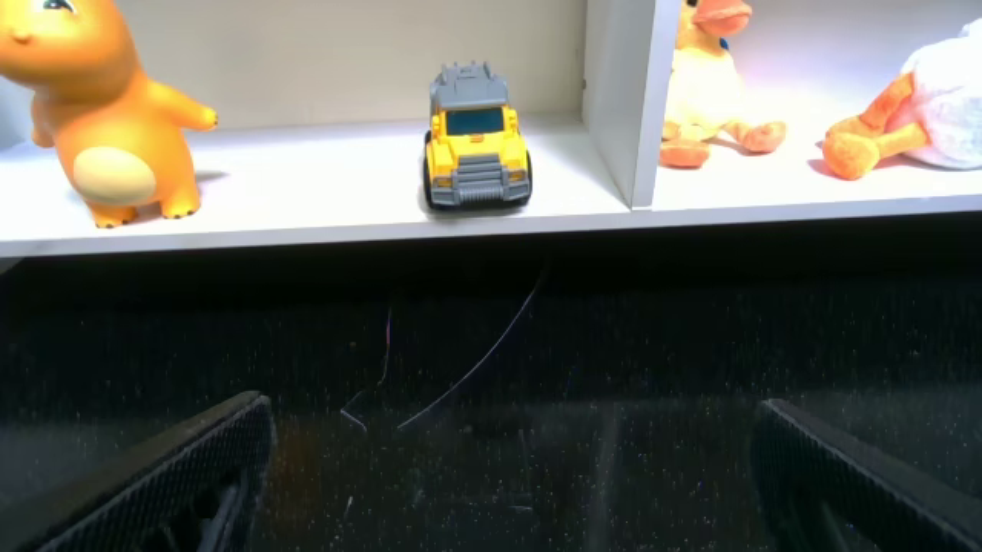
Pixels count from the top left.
Prompt: Pick the item nearer the photo's right edge: the white duck plush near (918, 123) or the yellow plush duck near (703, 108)?
Options: the yellow plush duck | the white duck plush
Response: the white duck plush

Prompt: Making a two-panel strip of the yellow plush duck and the white duck plush arranged as they are in the photo, which panel goes on the left, the yellow plush duck or the white duck plush?
Options: the yellow plush duck | the white duck plush
Response: the yellow plush duck

